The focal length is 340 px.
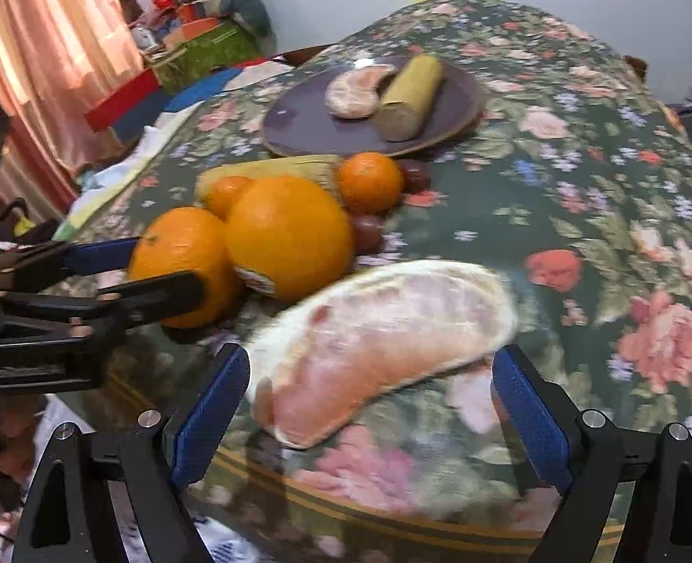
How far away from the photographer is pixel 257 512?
0.11 metres

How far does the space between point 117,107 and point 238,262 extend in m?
1.13

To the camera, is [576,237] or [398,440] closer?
[398,440]

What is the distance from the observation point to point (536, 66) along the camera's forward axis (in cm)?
31.9

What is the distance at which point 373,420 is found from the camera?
4.75 inches

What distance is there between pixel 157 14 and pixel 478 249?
2.09 m

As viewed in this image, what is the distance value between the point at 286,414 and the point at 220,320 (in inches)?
2.83

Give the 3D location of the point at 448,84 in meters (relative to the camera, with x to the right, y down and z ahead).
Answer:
(0.090, -0.176, 0.254)

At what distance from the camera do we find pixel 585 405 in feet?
0.36

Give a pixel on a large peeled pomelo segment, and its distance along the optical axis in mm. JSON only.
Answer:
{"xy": [379, 336], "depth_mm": 127}

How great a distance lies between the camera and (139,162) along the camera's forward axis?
1.367 ft

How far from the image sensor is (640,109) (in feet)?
0.66

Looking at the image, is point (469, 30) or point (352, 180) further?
point (469, 30)

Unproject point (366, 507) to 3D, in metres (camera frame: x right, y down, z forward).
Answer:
(0.006, 0.081, 0.101)

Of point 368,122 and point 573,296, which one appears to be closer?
point 573,296

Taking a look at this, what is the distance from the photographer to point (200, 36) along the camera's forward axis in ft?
3.76

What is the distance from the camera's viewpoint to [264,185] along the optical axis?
0.15 meters

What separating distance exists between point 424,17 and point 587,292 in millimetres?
570
